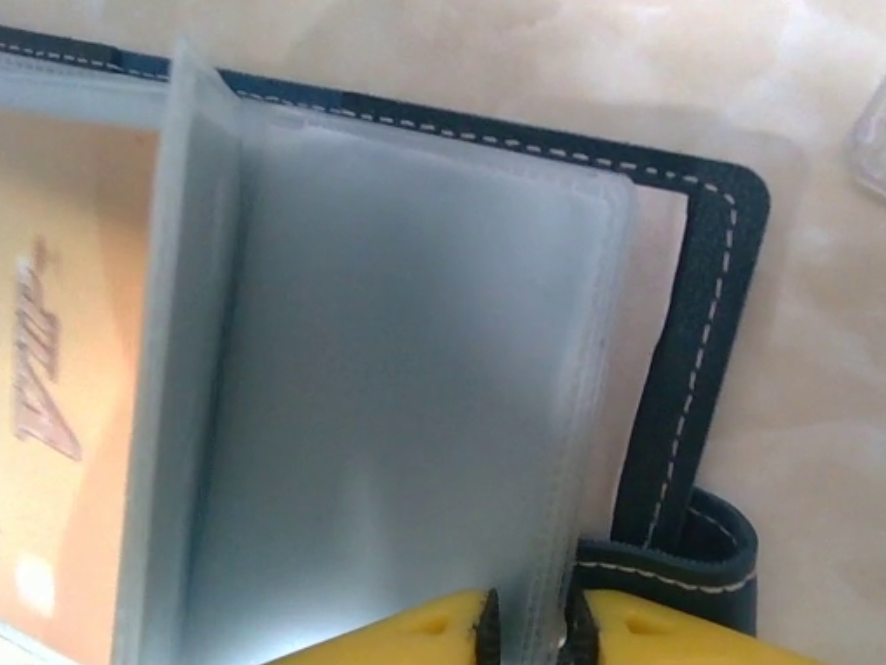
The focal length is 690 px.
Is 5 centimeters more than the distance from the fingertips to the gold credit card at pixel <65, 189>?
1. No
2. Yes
1. No
